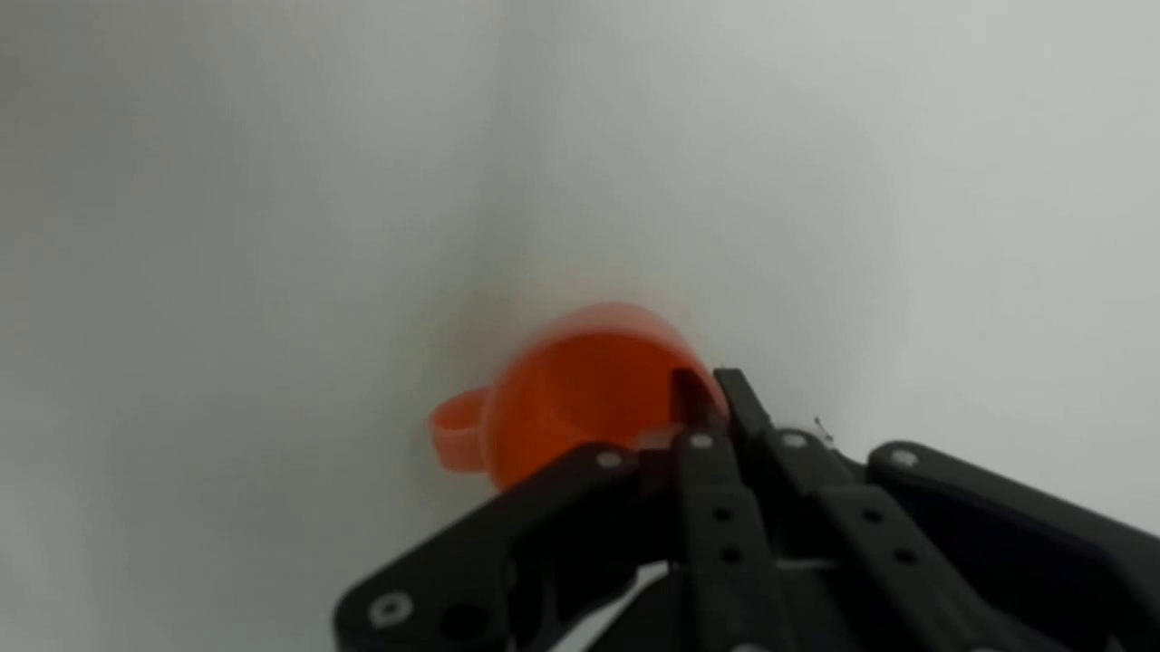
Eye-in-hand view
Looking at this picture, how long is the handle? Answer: 2.0 cm
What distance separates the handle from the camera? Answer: 17.7 cm
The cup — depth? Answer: 18.1 cm
